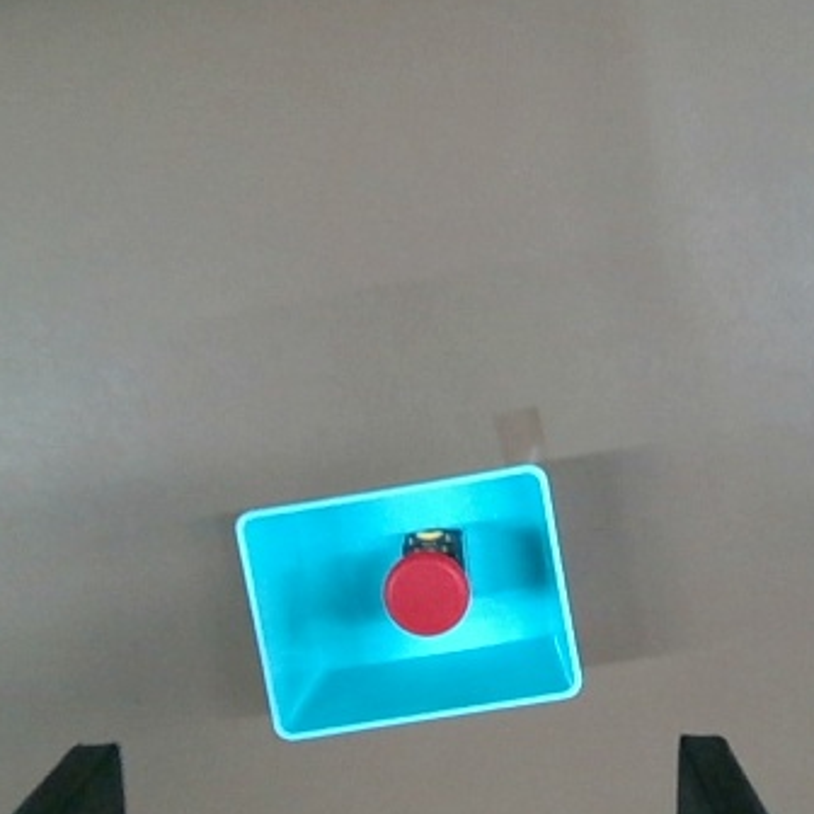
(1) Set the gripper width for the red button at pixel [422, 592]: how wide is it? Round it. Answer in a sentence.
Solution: Side to side, the width of the red button at pixel [422, 592] is about 4 centimetres.
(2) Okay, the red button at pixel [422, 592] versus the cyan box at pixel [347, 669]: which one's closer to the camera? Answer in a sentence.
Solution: Out of the red button at pixel [422, 592] and the cyan box at pixel [347, 669], closest to the camera is the red button.
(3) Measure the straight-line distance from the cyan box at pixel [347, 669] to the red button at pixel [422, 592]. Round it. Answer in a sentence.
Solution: Taking depth into account, the cyan box at pixel [347, 669] and the red button at pixel [422, 592] are 11 centimetres apart.
